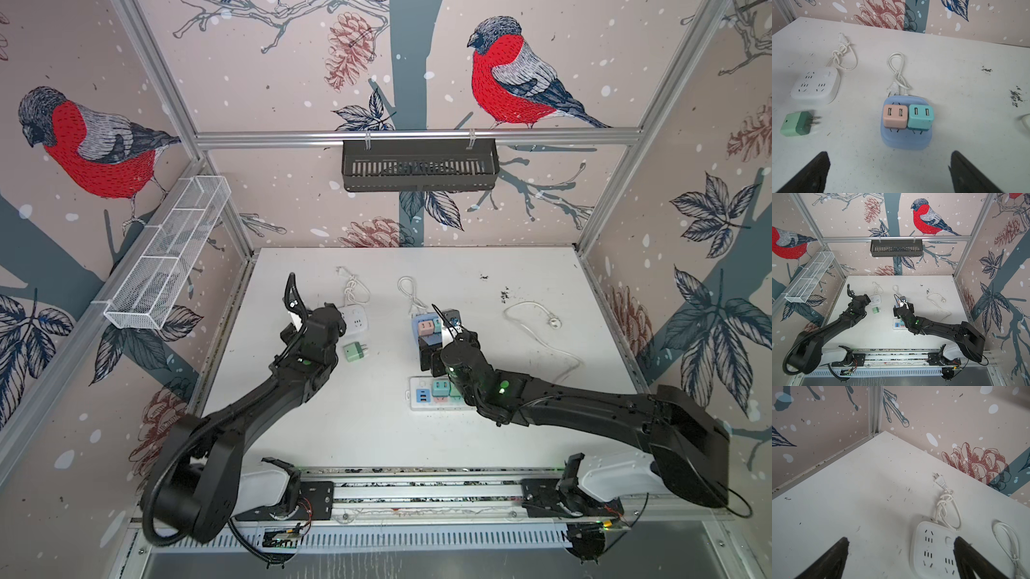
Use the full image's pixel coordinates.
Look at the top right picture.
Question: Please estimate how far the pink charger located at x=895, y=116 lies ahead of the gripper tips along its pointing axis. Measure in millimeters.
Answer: ~104 millimeters

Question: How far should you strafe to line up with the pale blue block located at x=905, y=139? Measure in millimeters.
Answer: 30 millimeters right

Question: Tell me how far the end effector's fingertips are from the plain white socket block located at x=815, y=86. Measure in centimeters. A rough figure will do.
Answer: ~28 centimeters

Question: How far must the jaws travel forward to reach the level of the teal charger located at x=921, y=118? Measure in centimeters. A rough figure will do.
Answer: ~10 centimeters

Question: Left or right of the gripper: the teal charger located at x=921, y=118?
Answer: right

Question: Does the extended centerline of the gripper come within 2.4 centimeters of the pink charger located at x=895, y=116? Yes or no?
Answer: no

